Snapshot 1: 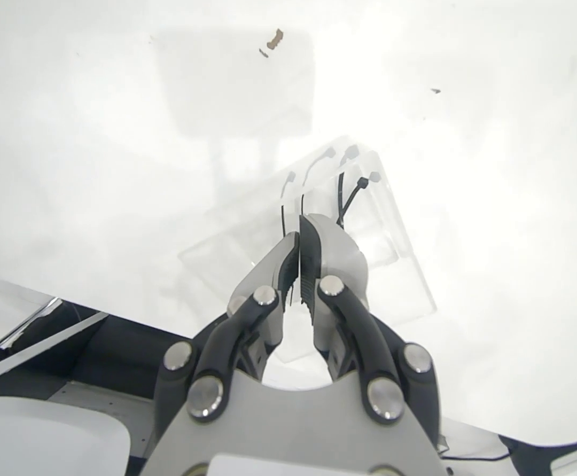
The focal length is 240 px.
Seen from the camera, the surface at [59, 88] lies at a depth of 11 centimeters.
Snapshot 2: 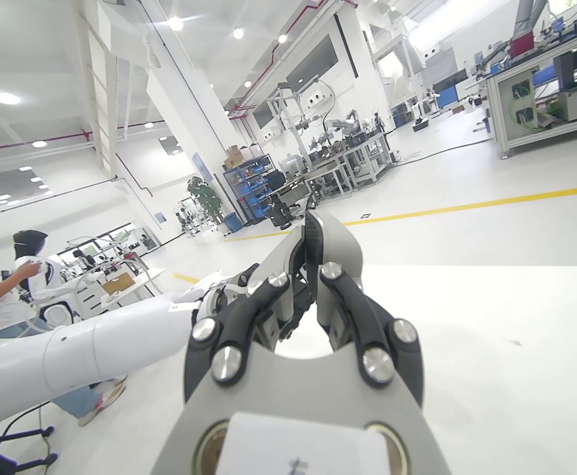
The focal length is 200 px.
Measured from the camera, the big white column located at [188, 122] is 391 centimeters away.
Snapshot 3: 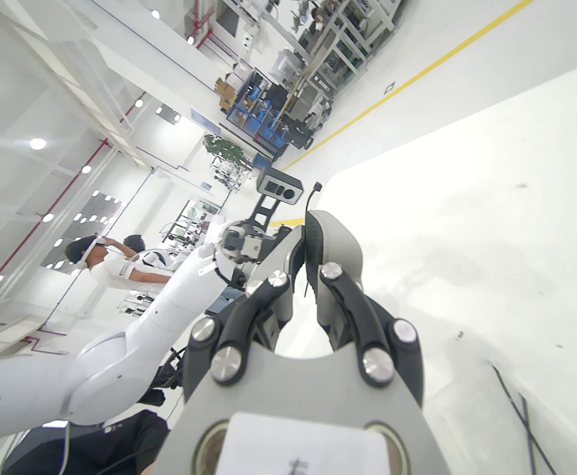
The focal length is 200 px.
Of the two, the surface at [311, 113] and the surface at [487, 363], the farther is the surface at [311, 113].
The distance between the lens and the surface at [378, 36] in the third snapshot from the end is 9 centimeters.
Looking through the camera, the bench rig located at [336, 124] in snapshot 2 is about 371 centimeters away.
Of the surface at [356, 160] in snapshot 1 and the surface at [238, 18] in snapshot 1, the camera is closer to the surface at [238, 18] in snapshot 1.
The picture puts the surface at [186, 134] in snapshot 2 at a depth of 400 centimeters.
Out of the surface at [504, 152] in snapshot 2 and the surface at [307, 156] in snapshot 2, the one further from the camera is the surface at [307, 156] in snapshot 2.
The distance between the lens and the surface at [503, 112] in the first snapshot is 11 centimeters.
